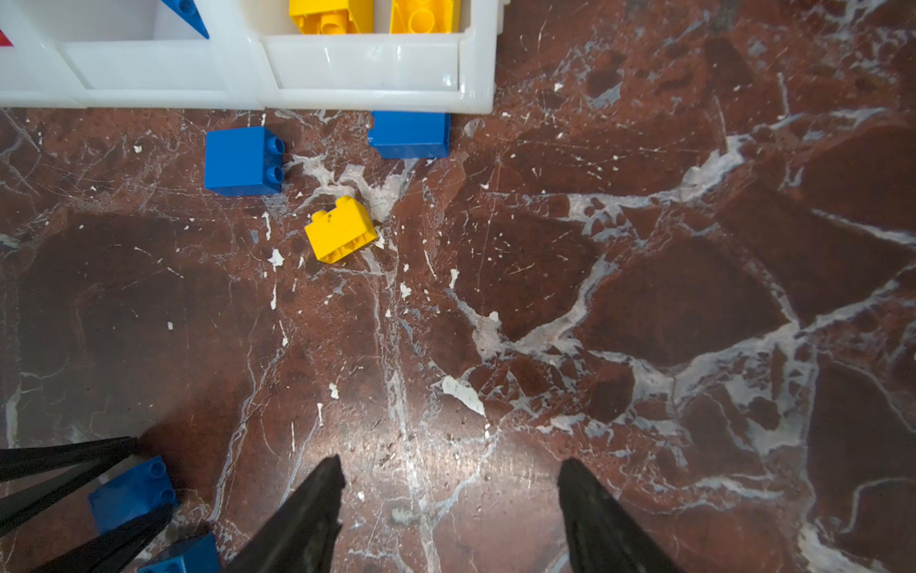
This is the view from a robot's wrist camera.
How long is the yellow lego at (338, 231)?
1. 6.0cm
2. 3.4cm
2
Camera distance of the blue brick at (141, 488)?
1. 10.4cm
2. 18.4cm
2
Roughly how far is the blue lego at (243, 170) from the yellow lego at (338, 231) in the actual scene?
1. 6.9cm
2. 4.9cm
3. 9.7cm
1
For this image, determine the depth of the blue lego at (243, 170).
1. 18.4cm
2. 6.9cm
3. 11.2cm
1
